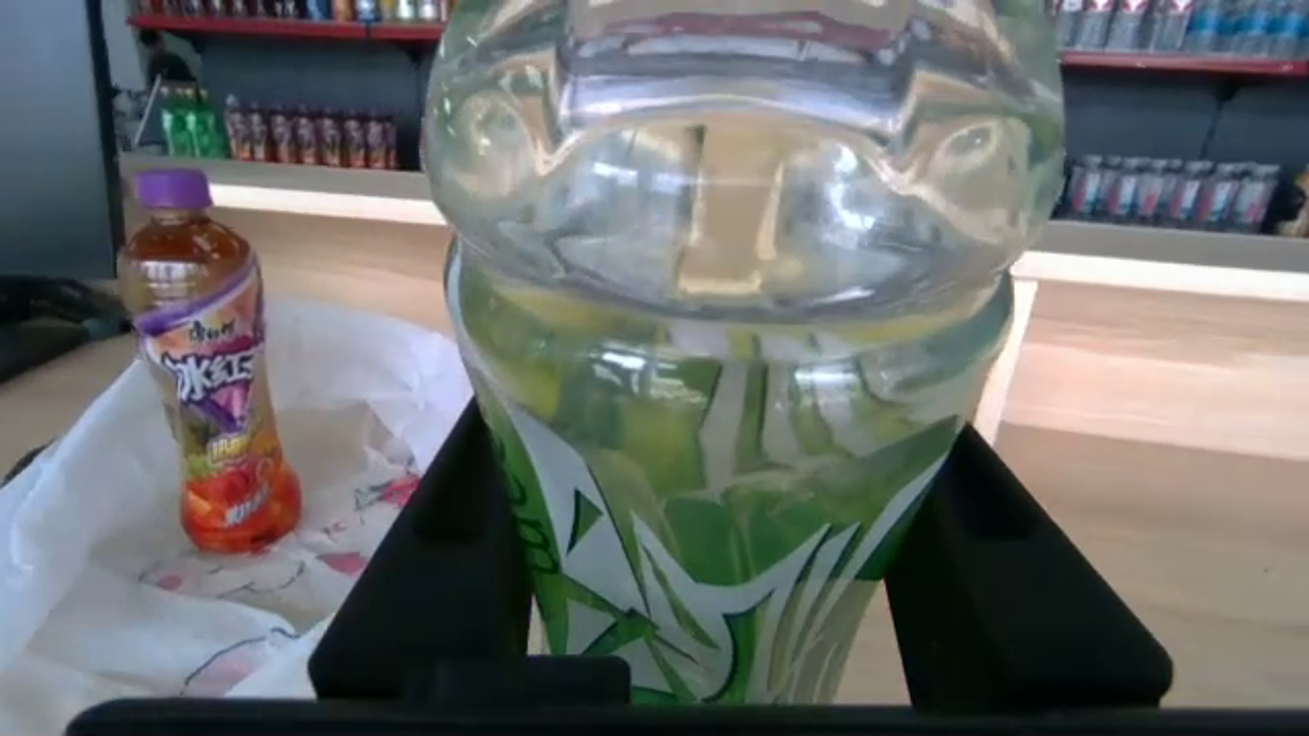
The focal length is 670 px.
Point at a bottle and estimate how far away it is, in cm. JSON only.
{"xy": [189, 264], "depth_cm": 33.9}
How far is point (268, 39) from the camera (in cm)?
203.0
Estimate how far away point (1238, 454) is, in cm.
57.7
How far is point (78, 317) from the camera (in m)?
0.702
